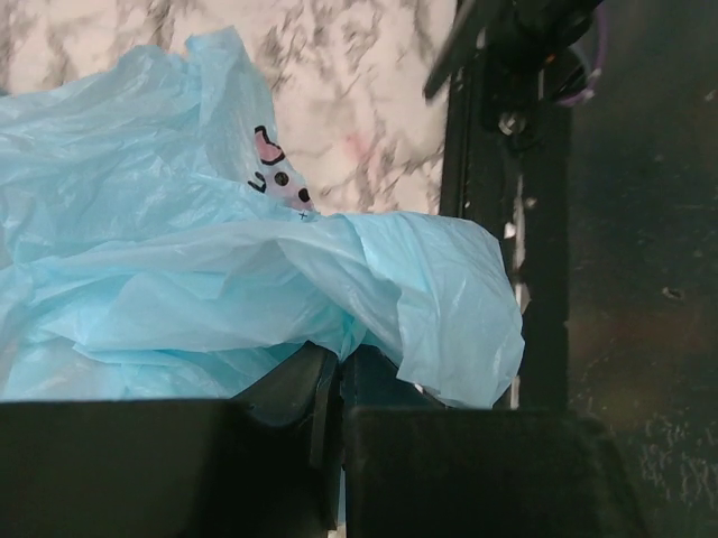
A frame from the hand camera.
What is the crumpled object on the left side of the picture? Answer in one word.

Bag

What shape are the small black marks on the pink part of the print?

Round dots

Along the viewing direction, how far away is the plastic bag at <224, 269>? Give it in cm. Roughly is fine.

13 cm.

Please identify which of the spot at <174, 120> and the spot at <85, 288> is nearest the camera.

The spot at <85, 288>.

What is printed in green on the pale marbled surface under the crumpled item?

Nothing green; the marbling is grey-brown

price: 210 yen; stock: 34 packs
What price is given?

The price given is 210 yen.

